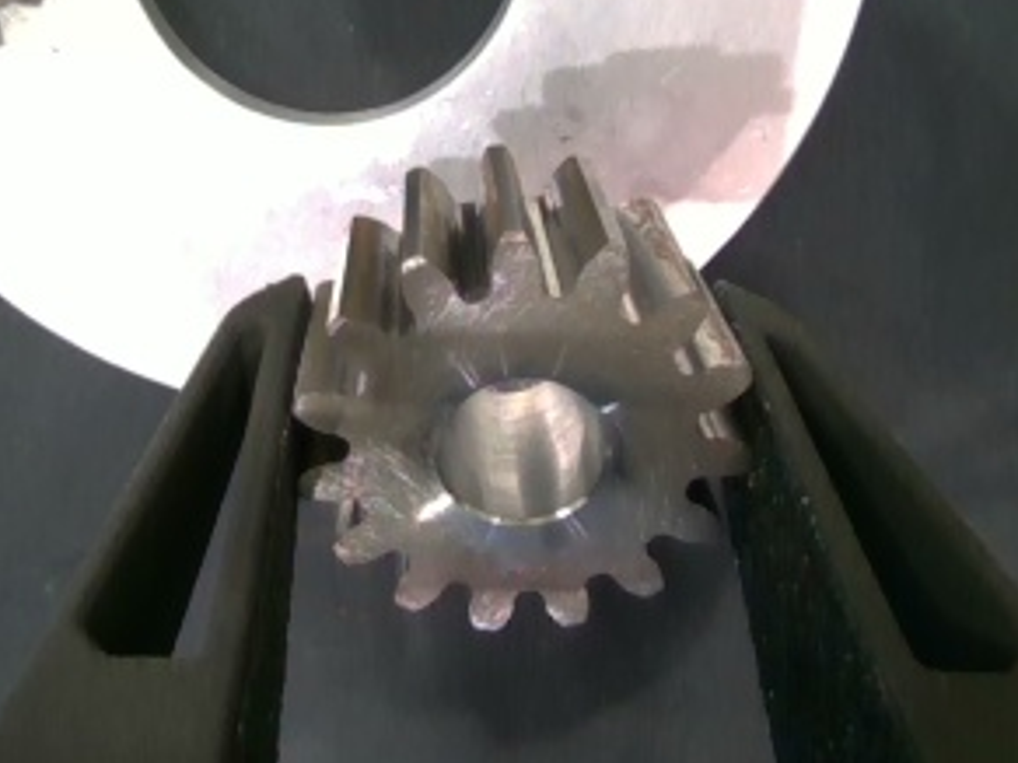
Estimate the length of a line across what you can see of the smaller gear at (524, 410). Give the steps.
True size ≈ 4.7 cm
Endpoints: (473, 624), (582, 168)
Size in the image = √((582 - 473)² + (624 - 168)²) = 469 px
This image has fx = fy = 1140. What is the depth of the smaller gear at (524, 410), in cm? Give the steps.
Depth = focal length × true size / size in the image = 1140 × 4.7 / 469 = 11.4 cm
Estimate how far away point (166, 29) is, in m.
0.150
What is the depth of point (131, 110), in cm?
15.2
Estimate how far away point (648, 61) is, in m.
0.150
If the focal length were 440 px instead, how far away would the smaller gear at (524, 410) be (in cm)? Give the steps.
Depth = focal length × true size / size in the image = 440 × 4.7 / 469 = 4.4 cm
